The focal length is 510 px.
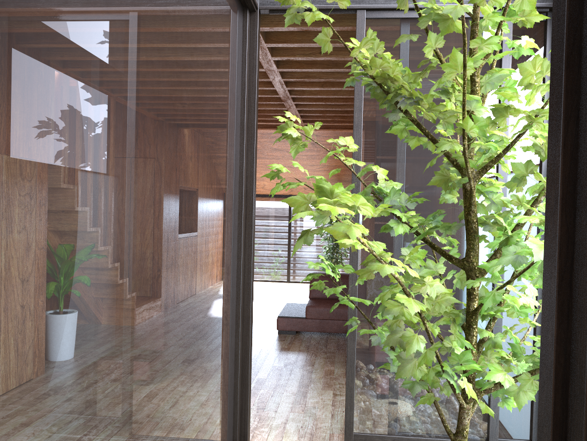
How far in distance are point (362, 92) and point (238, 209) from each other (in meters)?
0.86

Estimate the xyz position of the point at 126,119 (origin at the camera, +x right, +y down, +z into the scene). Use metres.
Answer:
(-0.44, -0.26, 1.27)

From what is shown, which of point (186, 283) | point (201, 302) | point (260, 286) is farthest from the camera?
point (260, 286)

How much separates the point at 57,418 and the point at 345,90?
13.0ft

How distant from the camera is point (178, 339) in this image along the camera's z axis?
1.72 metres

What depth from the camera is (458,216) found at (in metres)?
1.63

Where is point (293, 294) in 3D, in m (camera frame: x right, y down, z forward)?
(-0.13, 1.08, 7.70)

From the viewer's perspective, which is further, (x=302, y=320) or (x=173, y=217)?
(x=302, y=320)

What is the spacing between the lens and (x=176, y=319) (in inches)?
66.5

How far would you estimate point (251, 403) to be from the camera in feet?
10.7

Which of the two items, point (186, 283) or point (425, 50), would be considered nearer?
point (425, 50)

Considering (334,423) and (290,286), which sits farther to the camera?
(290,286)

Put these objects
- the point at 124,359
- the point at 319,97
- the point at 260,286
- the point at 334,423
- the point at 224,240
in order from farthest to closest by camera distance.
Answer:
the point at 260,286 → the point at 319,97 → the point at 334,423 → the point at 224,240 → the point at 124,359

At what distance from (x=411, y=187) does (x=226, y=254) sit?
0.99m

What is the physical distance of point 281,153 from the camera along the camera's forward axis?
798 centimetres

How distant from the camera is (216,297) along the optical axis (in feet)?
7.24

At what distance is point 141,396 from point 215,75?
4.19 feet

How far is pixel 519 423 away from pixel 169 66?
7.81 feet

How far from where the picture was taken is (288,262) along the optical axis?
9001mm

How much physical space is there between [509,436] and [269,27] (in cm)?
256

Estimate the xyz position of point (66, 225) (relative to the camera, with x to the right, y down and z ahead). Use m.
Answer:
(-0.47, 0.01, 1.01)

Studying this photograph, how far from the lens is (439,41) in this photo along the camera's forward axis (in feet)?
4.84

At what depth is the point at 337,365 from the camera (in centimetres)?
416
